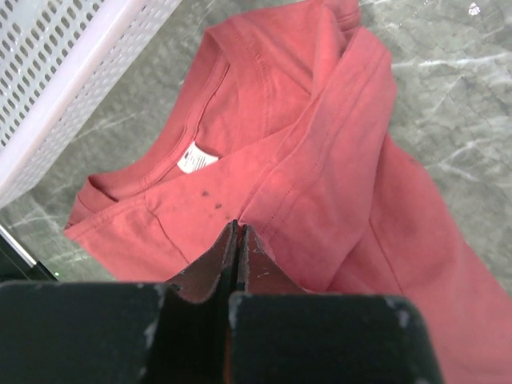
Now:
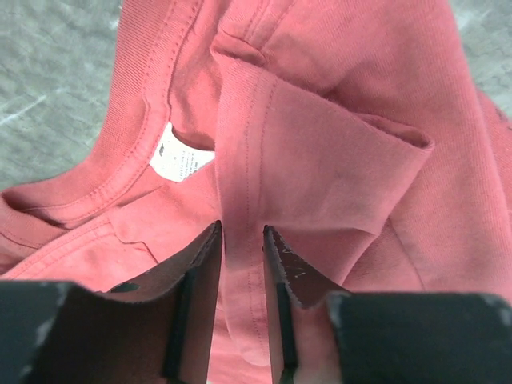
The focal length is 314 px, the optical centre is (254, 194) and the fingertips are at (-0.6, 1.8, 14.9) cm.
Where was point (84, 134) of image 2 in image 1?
[148, 137]
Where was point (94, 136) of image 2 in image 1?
[153, 139]
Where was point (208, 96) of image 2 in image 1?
[219, 128]
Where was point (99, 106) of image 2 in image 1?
[161, 122]
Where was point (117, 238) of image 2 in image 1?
[146, 206]
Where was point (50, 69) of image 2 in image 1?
[142, 100]
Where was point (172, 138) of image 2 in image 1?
[194, 148]
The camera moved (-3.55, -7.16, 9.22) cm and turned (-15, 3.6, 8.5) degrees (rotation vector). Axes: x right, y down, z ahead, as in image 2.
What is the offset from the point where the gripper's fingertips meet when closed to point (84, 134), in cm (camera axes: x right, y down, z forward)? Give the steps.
In image 1: (148, 137)
Lens distortion: small
Without the rotation = (148, 137) rotated by (15, -3.6, -8.5) degrees = (101, 64)
Shift in y = 64 - 134 = -70 px
Pixels from centre = 64 - 194 = -130 px
Depth = (focal length × move down - pixels from centre × move ahead) / shift = (314 × (-7.16) - (-130) × 9.22) / (-70) = (-2248.24 - (-1198.6)) / (-70) = -1049.64 / (-70) = 15.0 cm
Right of the camera = (x - centre x) × depth / focal length = (84 - 254) × 15.0 / 314 = -8.1 cm
Down from the camera = (y - centre y) × depth / focal length = (134 - 194) × 15.0 / 314 = -2.9 cm
From the fingertips = (right, down, depth) - fingertips = (-8.1, -2.9, 15.0) - (-0.6, 1.8, 14.9) = (-7.5, -4.7, 0.1) cm
Between the fingers? no
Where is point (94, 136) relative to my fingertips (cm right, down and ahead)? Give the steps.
In image 1: (153, 139)
Lens distortion: small
Without the rotation = (153, 139) rotated by (15, -3.6, -8.5) degrees = (107, 65)
Shift in y = 65 - 136 = -71 px
Pixels from centre = 65 - 194 = -129 px
Depth = (focal length × move down - pixels from centre × move ahead) / shift = (314 × (-7.16) - (-129) × 9.22) / (-71) = (-2248.24 - (-1189.38)) / (-71) = -1058.86 / (-71) = 14.9 cm
Right of the camera = (x - centre x) × depth / focal length = (94 - 254) × 14.9 / 314 = -7.6 cm
Down from the camera = (y - centre y) × depth / focal length = (136 - 194) × 14.9 / 314 = -2.8 cm
From the fingertips = (right, down, depth) - fingertips = (-7.6, -2.8, 14.9) - (-0.6, 1.8, 14.9) = (-7.0, -4.6, 0.0) cm
Between the fingers? no
